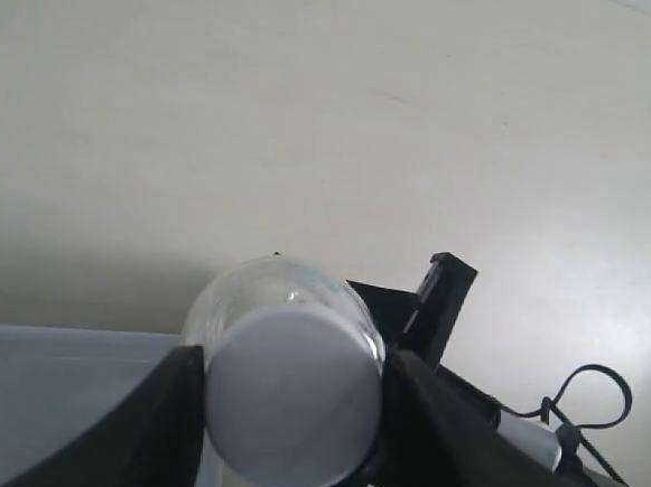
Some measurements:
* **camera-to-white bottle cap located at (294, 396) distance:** 3.9 inches.
